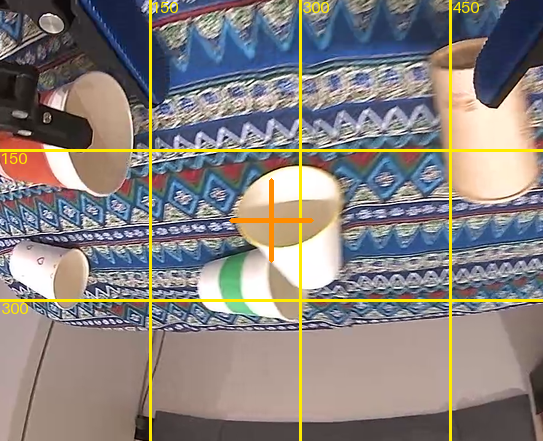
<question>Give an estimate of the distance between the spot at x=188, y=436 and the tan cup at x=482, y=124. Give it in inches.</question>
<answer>46.6</answer>
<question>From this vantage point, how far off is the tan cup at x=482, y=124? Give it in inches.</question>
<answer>7.0</answer>
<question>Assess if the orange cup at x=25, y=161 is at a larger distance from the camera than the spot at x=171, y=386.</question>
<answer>No</answer>
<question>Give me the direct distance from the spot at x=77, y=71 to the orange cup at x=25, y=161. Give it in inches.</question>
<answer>3.5</answer>
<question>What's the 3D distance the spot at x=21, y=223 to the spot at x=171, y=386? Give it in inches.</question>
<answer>36.8</answer>
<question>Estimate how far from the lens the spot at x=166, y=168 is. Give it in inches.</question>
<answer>12.1</answer>
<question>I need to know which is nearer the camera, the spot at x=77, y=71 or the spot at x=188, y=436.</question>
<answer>spot at x=77, y=71</answer>
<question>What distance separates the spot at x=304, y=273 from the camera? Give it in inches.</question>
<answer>11.6</answer>
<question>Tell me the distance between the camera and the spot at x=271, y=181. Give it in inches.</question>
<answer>11.7</answer>
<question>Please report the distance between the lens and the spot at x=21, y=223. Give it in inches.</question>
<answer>15.8</answer>
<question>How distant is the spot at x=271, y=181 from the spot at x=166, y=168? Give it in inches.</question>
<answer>3.6</answer>
